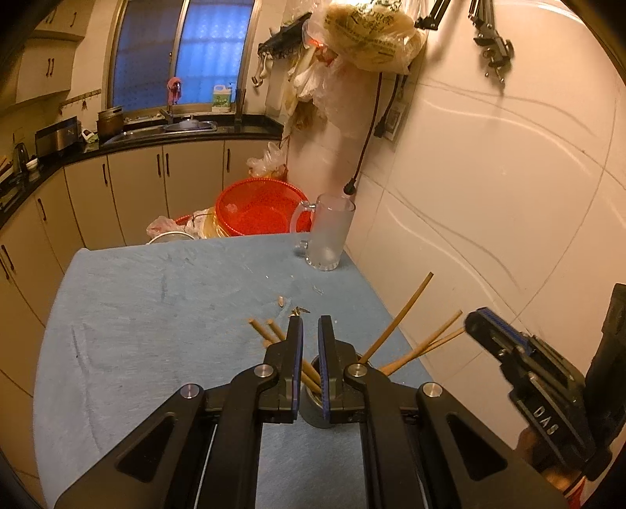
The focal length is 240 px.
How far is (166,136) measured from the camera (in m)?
1.04

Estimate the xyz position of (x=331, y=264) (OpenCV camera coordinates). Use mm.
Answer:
(46, 8, 533)

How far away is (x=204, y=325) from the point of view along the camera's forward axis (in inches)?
14.17

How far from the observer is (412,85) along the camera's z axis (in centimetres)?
42.4

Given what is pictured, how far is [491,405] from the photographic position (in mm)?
318

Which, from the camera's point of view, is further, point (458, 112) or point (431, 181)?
point (431, 181)

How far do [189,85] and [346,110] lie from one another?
5.365 ft

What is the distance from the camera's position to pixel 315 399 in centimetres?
22.3

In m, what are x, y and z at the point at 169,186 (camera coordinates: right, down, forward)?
(-0.852, -0.443, 1.219)

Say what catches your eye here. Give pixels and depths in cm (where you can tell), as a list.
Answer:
- frosted glass mug [329, 235]
- red basket [258, 212]: 93.8 cm
- blue-clothed table [157, 313]: 35.0 cm

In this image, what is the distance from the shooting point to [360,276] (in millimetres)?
540

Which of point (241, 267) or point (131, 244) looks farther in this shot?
point (131, 244)

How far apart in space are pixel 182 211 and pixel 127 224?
411mm

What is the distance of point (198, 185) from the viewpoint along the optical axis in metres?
1.30

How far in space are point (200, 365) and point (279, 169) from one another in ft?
3.67

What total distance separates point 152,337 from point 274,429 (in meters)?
0.24

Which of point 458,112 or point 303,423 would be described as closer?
point 303,423

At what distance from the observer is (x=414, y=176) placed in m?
0.50
